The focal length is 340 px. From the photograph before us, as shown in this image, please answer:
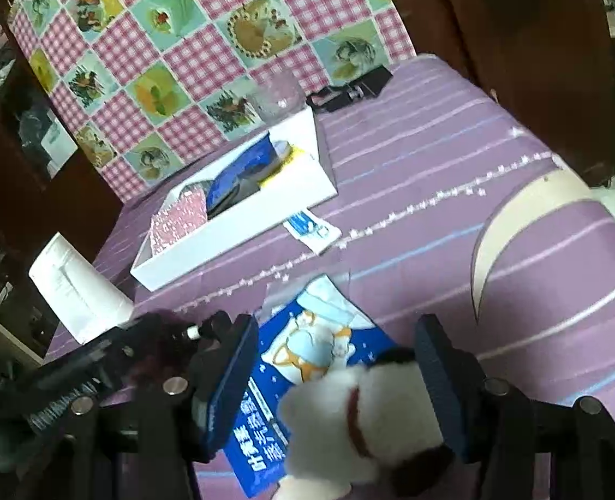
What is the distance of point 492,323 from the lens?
158mm

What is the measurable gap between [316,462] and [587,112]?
89.7cm

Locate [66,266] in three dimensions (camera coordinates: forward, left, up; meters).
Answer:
(0.330, 0.294, -0.023)

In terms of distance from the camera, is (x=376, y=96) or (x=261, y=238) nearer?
(x=261, y=238)

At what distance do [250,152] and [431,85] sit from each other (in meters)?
0.263

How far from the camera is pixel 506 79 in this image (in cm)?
53.1

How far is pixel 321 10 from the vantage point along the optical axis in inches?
18.32

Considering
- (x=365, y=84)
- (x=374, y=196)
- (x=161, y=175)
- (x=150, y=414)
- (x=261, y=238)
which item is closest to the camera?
(x=150, y=414)

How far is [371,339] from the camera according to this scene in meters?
0.188

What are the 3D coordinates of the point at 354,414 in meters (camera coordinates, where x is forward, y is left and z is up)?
(0.138, -0.020, -0.074)

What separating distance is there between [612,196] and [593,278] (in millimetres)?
888

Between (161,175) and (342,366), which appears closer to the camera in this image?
(342,366)

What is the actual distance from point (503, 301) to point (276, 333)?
14.6 centimetres

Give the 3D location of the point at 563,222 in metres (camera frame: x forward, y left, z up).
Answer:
(0.167, -0.162, 0.016)

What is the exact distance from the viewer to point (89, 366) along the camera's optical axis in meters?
0.117

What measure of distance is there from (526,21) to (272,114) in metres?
0.536

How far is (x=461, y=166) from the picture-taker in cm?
25.8

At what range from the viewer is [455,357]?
0.086 metres

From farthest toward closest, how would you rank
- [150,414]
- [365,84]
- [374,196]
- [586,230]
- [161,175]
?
[161,175] > [365,84] > [374,196] > [586,230] > [150,414]

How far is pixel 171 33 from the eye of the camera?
0.482 m

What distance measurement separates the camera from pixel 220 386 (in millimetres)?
79

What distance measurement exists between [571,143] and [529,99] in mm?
196
